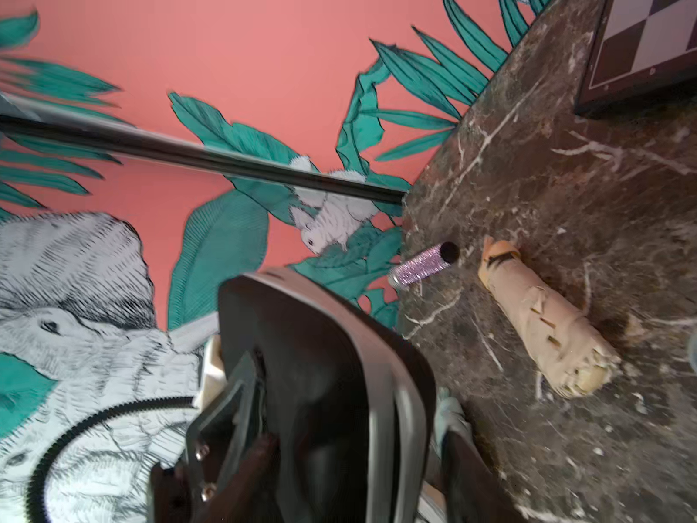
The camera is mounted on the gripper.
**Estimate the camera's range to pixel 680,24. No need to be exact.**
18 centimetres.

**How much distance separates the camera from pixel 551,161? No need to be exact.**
30 centimetres.

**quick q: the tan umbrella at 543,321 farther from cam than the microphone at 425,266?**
No.

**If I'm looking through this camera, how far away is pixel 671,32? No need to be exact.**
18 centimetres.

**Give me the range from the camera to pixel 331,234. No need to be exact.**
76 centimetres.

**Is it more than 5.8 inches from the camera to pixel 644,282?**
Yes.

